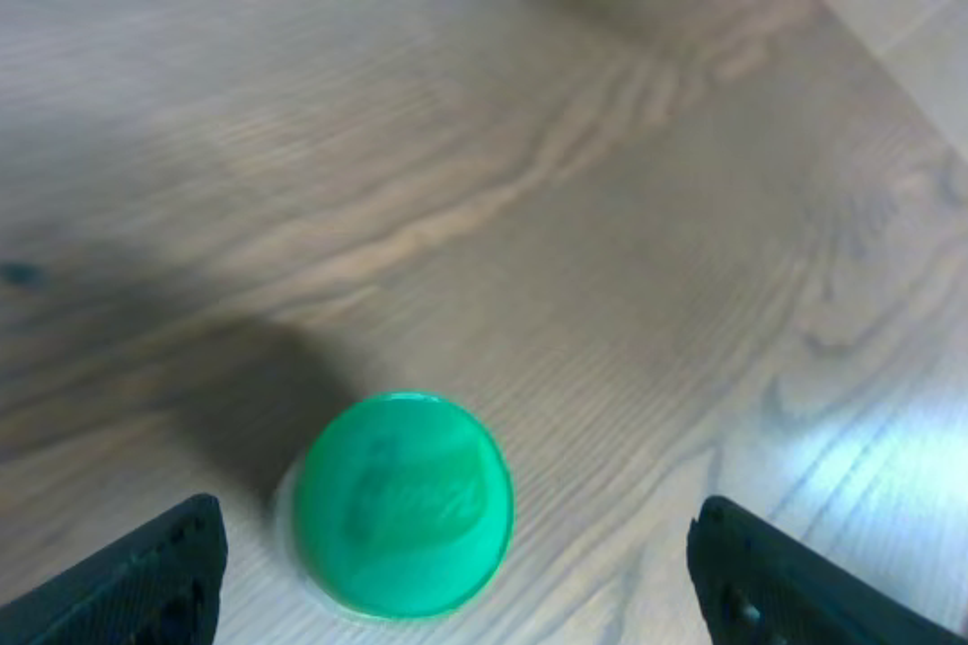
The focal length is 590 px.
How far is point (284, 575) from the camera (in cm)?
22.5
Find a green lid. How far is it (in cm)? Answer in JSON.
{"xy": [403, 494], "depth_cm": 16.8}
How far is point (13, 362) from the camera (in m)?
0.216
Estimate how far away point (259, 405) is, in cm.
24.5
